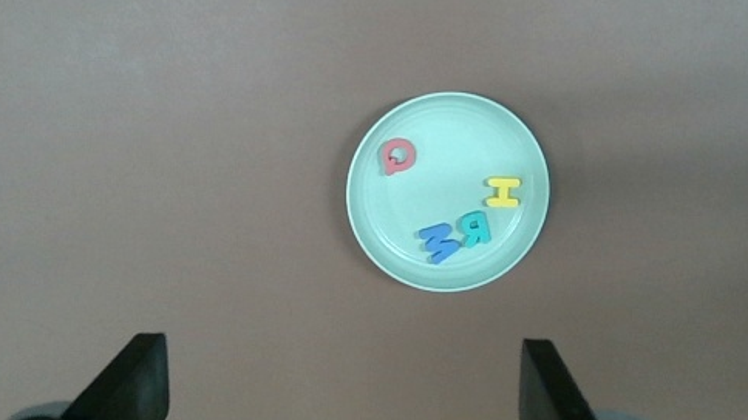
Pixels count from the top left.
Would the gripper still be short of the pale green plate at (373, 215) after advancing 720 millimetres in the direction it points? Write 1 for yes and 0 for no.

0

So if I just push forward from here, do I pass within 29 millimetres of the pale green plate at (373, 215)? Write 1 for yes and 0 for no.

0

